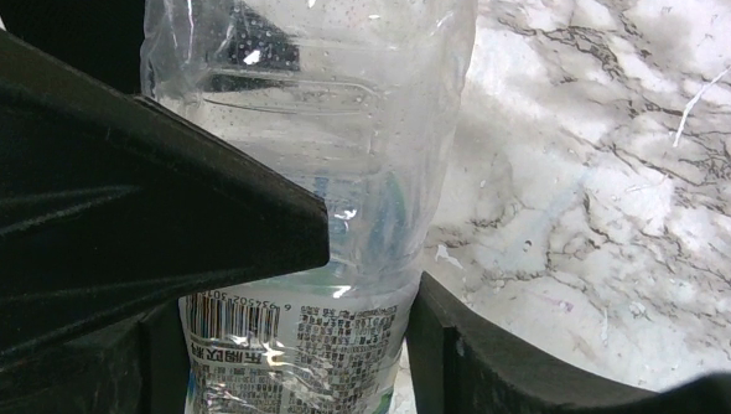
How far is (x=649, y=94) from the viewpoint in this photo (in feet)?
0.902

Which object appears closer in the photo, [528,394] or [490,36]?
[528,394]

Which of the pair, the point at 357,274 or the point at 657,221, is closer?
the point at 357,274

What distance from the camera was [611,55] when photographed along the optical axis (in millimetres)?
279

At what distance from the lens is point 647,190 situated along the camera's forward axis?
0.278 metres

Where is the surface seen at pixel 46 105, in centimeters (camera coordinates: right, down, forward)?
(-4.3, -1.4, 6.8)

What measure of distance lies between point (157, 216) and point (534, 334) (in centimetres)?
25.4

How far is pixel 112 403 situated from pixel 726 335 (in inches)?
11.41

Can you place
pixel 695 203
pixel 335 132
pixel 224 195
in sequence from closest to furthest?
pixel 224 195
pixel 335 132
pixel 695 203

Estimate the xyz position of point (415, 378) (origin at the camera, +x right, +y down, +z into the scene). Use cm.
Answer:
(1.2, 4.2, 13.2)

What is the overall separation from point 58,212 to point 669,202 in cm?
27.8

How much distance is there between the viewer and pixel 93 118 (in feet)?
0.237

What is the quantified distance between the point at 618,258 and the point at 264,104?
0.758ft

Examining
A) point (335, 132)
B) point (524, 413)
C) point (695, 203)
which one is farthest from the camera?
point (695, 203)

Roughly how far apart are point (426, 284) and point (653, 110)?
203 millimetres

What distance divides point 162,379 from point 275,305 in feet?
0.090

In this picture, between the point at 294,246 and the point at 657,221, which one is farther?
the point at 657,221

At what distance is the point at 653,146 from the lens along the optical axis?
0.276 meters

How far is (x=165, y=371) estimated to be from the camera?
108 mm

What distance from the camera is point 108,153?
0.076 metres

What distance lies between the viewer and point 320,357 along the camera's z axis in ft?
0.396

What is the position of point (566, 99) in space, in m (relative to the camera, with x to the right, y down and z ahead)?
(0.103, -0.055, 0.285)

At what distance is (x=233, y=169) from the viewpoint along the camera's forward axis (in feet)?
0.285
